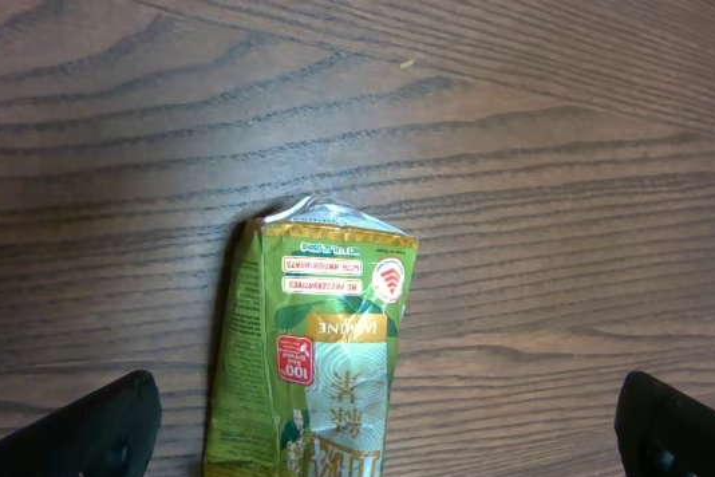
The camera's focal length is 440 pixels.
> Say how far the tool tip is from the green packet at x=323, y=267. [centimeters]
4.7 centimeters
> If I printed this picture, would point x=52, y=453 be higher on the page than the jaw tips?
no
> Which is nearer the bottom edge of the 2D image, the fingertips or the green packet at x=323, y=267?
the fingertips
